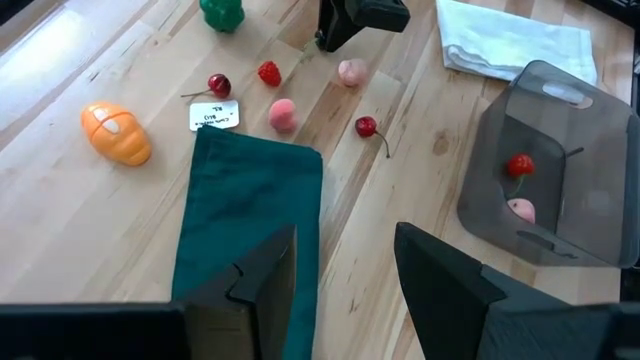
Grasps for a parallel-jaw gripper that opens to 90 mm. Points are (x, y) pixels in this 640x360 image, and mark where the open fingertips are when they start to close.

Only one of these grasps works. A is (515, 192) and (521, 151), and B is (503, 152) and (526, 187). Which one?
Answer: A

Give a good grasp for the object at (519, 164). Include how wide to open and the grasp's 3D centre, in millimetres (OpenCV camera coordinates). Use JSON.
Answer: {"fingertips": [[511, 151], [517, 188]], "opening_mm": 49, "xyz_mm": [233, -17, 390]}

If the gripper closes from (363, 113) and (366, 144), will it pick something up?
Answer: Yes

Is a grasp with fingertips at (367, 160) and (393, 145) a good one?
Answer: No

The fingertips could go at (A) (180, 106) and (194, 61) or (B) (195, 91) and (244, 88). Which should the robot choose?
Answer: B

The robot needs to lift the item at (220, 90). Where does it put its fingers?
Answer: [[200, 91], [239, 88]]

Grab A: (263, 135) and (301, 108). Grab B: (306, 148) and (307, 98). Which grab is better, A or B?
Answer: A

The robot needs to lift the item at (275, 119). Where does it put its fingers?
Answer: [[258, 115], [304, 124]]

